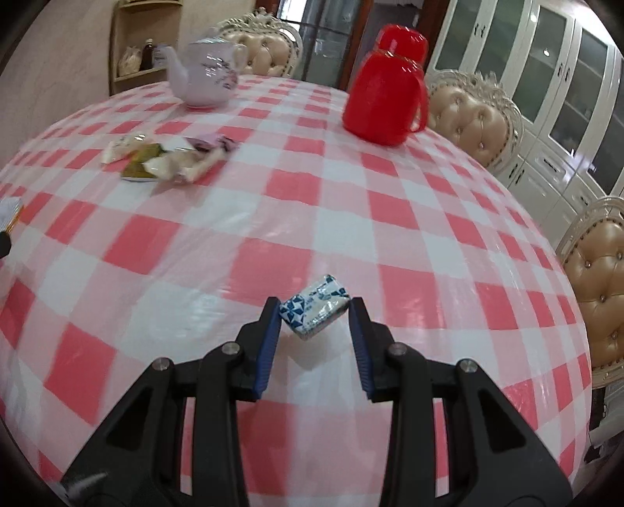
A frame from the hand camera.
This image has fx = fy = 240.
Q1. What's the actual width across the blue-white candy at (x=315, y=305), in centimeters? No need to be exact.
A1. 2 cm

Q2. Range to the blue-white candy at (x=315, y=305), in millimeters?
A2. 119 mm

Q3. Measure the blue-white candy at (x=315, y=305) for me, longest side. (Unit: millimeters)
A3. 35 mm

